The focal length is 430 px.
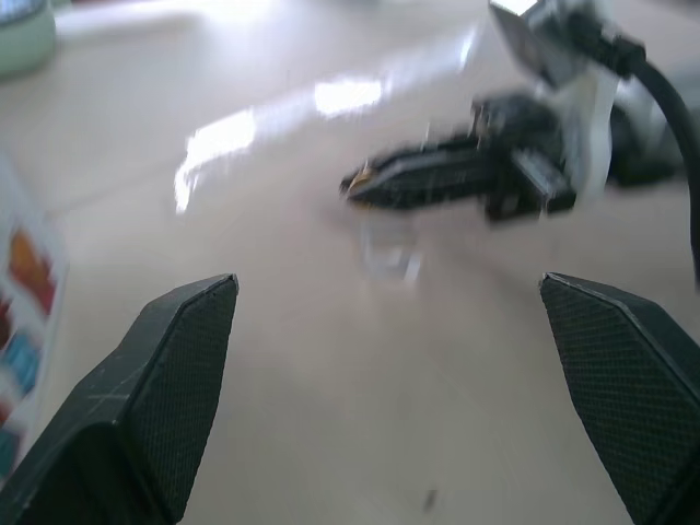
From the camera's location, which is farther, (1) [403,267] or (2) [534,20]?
(1) [403,267]

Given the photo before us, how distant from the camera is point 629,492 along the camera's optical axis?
0.225ft

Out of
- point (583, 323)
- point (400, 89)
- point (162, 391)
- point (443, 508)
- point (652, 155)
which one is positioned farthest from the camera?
point (400, 89)

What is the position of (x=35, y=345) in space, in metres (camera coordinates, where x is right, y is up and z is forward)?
(-0.125, -0.032, 0.168)

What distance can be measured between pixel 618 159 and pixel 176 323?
0.757 ft

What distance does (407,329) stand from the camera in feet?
0.71

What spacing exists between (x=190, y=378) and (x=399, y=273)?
17.4 centimetres

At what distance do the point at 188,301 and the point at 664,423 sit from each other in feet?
0.26

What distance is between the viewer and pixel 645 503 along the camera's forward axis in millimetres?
65

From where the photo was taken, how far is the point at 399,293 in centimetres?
22.9

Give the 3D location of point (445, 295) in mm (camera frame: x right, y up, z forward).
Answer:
(51, -17, 231)

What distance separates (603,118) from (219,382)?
198 millimetres

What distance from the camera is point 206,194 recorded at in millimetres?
264

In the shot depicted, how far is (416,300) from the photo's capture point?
228 mm

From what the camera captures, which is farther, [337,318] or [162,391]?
[337,318]

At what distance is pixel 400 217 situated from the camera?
26.1cm

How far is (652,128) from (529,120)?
0.198 feet

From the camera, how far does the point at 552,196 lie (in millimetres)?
197

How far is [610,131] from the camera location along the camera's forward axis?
21.5cm

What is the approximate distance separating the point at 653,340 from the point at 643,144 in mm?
190

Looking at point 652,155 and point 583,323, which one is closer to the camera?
point 583,323

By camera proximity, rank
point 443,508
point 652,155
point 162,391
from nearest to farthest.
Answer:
point 162,391 < point 443,508 < point 652,155

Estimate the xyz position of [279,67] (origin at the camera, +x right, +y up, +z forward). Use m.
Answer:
(-0.061, 0.170, 0.366)
